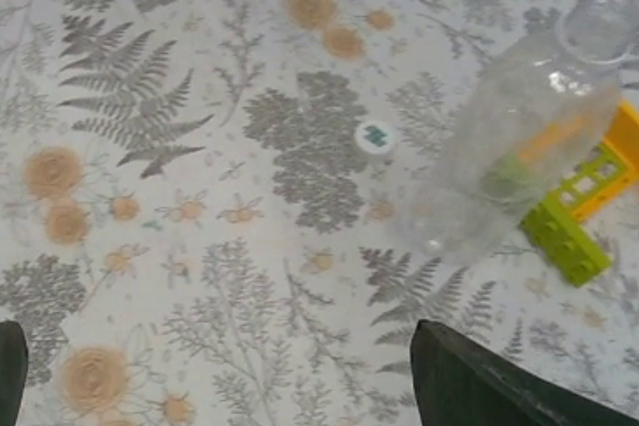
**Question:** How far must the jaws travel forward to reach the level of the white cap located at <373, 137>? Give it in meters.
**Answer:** 0.285 m

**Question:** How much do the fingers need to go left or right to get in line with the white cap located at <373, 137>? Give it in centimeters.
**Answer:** right: 10.3 cm

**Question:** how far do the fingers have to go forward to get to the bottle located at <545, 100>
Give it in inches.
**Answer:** 6.4 in

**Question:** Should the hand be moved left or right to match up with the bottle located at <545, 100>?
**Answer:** right

